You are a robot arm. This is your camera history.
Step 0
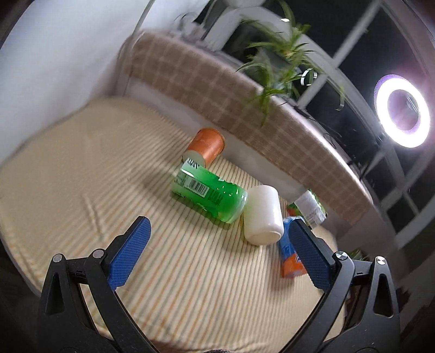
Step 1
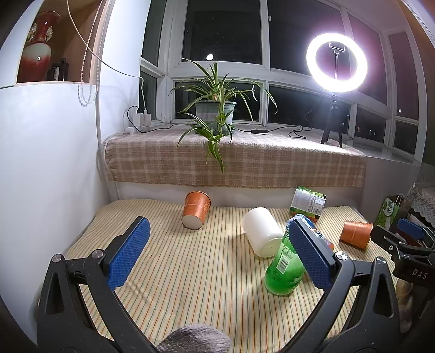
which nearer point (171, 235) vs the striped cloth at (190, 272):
the striped cloth at (190, 272)
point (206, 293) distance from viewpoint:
238 millimeters
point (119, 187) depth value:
504 millimeters
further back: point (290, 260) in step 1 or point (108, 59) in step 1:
point (108, 59) in step 1
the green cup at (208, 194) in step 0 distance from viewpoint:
264 millimeters
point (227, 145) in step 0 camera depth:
445 millimeters
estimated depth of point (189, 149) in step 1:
466 millimeters
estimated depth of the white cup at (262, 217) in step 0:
272 millimeters
